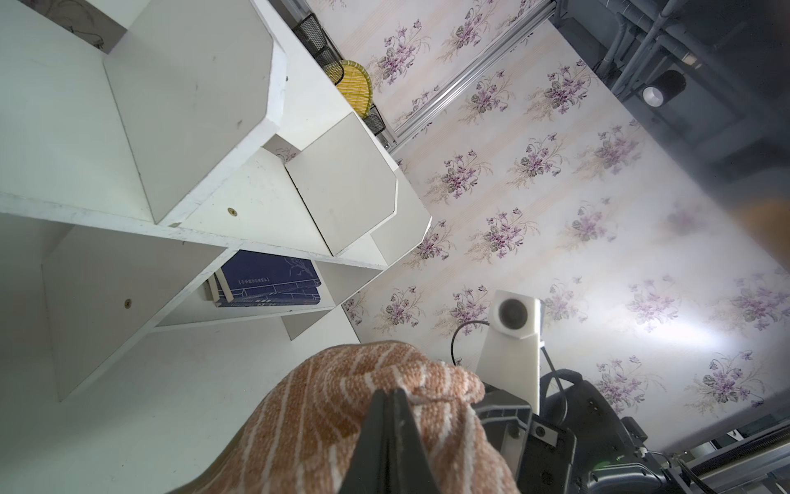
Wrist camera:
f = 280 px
(1) Compute the distance between the fingertips and the brown striped cloth near <300, 453>. I need it in inches. Leave out the unit.
Solution: 1.4
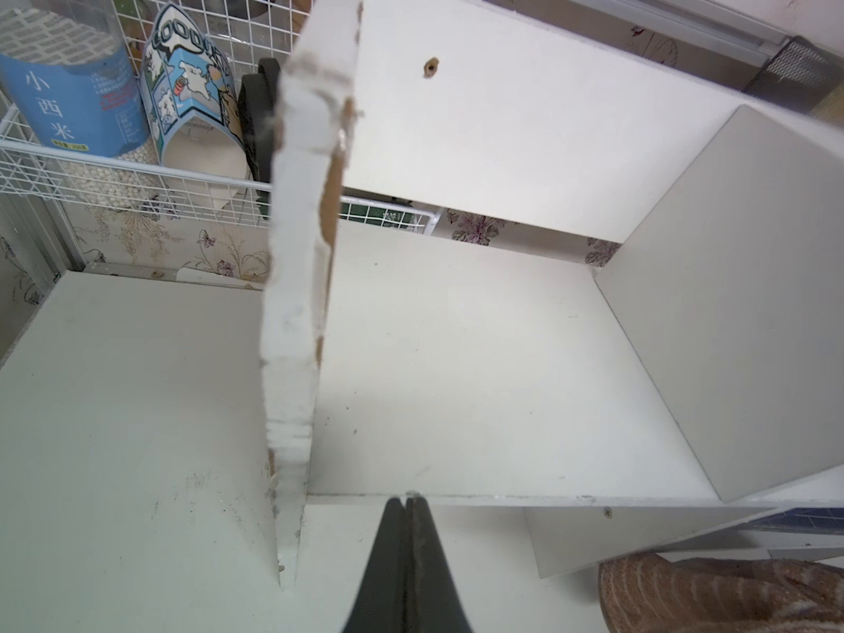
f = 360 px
(2) Compute the distance between the fingertips and the brown striped cloth near <700, 594>. I need it in inches. Leave out the unit.
Solution: 10.1
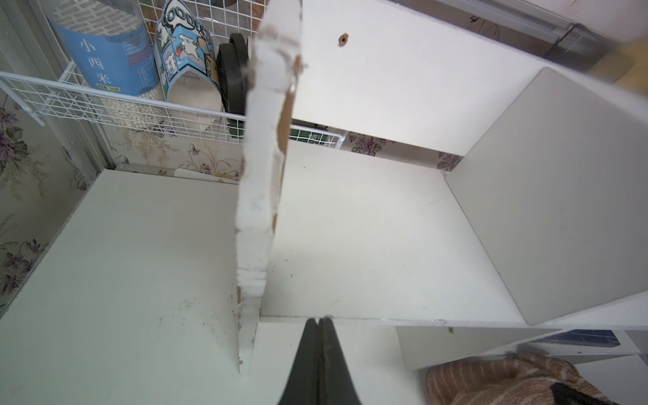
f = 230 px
(3) Compute the distance between the fingertips and the brown striped cloth near <516, 380>. I need it in inches. Leave out the unit.
Solution: 12.3
